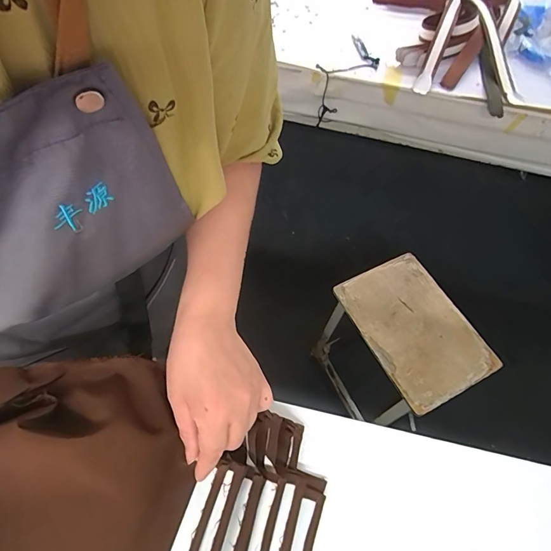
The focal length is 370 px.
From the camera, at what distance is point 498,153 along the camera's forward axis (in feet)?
3.161

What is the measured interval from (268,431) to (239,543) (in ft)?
0.311

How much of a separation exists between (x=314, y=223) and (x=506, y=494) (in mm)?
1482

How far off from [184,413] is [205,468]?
0.053 meters

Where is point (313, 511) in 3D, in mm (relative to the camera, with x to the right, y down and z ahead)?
(35, 220, 346)

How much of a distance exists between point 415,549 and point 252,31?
45.3cm

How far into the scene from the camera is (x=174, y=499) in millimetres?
324

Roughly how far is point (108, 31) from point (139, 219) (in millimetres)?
113

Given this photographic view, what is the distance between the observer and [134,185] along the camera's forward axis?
0.243 meters

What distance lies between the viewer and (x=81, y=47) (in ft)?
0.593

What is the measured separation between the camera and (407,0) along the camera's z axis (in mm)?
980

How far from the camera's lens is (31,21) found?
16.6 centimetres

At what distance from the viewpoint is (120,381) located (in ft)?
1.046

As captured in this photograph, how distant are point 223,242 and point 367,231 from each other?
58.49 inches

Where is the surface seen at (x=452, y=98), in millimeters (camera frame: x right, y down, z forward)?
(401, -402, 841)

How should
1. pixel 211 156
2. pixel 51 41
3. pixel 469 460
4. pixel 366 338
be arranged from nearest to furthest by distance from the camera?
pixel 51 41 → pixel 211 156 → pixel 469 460 → pixel 366 338

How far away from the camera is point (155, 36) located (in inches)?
7.60

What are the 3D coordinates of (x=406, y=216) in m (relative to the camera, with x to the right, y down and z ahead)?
(0.606, -0.274, 1.715)

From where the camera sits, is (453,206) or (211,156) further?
(453,206)

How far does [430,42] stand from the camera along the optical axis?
855mm

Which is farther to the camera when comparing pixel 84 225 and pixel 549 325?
pixel 549 325

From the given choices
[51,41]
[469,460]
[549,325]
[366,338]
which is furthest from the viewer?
[549,325]

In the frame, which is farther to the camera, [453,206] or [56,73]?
[453,206]
